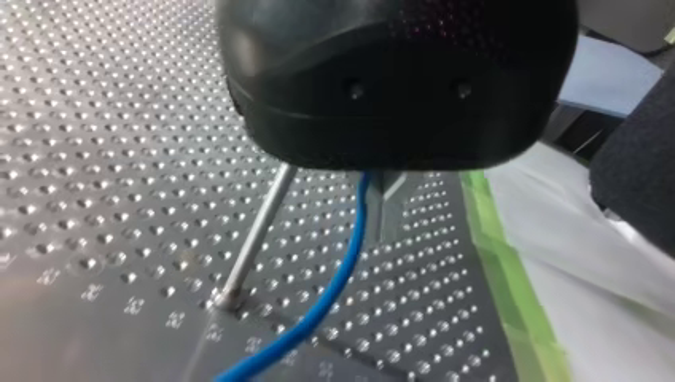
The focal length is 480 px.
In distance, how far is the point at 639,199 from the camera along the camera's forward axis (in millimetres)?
743

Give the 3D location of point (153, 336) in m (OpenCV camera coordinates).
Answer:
(-0.087, 0.060, 0.223)

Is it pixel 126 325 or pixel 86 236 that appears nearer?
pixel 126 325

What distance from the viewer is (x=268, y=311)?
267 mm

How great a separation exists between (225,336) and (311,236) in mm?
113

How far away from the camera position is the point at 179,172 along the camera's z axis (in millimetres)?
324

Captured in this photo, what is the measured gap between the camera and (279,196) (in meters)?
0.22

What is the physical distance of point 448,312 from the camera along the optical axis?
1.105 feet

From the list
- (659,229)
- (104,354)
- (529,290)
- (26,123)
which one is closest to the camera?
(104,354)

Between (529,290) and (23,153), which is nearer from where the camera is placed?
(23,153)

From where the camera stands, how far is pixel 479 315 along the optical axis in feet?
1.15

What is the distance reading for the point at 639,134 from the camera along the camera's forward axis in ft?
2.50

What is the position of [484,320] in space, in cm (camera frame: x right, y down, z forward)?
(10.2, 8.3, 34.9)

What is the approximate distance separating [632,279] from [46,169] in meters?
0.58

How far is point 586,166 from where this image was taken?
881 millimetres

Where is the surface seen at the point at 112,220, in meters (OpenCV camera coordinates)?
(-0.127, 0.008, 0.267)

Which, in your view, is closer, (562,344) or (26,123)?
(26,123)

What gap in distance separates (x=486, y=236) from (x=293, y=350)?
0.27 meters

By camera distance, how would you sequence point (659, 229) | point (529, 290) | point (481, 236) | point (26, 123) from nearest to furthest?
point (26, 123), point (529, 290), point (481, 236), point (659, 229)

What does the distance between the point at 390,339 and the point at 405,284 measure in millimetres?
58

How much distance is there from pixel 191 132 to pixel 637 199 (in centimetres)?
68.1

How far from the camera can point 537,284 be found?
0.43m

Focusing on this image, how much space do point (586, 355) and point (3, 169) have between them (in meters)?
0.41
